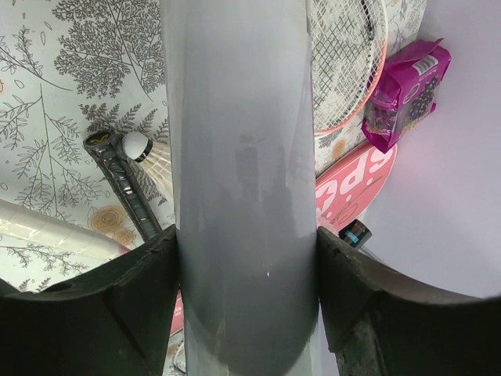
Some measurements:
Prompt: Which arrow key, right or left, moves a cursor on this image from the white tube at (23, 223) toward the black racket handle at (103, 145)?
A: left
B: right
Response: B

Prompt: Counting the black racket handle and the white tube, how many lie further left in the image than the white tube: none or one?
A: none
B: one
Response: A

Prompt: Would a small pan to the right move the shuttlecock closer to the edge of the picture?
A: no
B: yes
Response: B

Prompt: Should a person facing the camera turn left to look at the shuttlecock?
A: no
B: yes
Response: A

